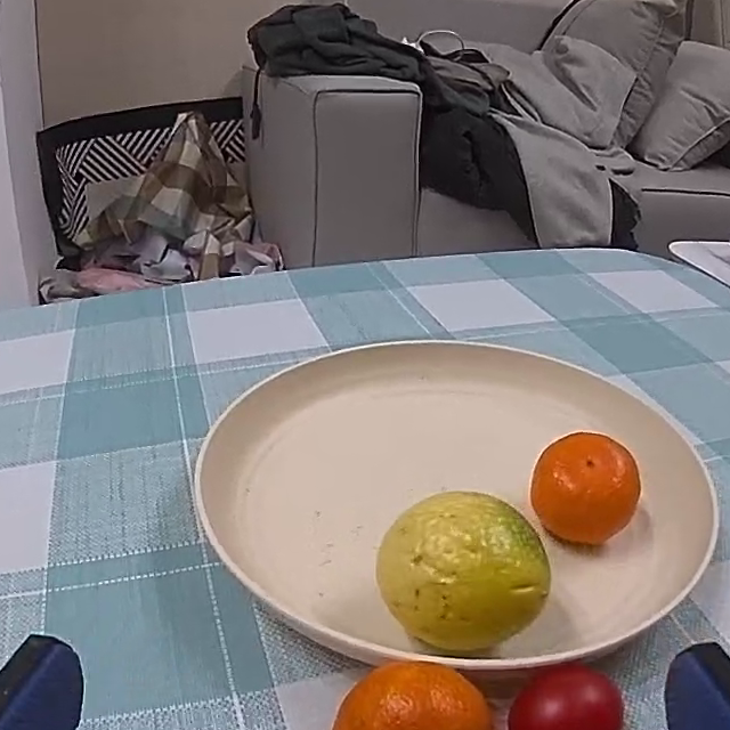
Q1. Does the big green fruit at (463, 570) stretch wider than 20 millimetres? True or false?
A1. True.

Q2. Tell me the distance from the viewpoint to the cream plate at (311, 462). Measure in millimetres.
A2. The depth is 293 millimetres.

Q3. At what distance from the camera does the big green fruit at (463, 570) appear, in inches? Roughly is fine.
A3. Its depth is about 8 inches.

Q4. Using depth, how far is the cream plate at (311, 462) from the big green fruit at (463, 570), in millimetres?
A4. I get 116 millimetres.

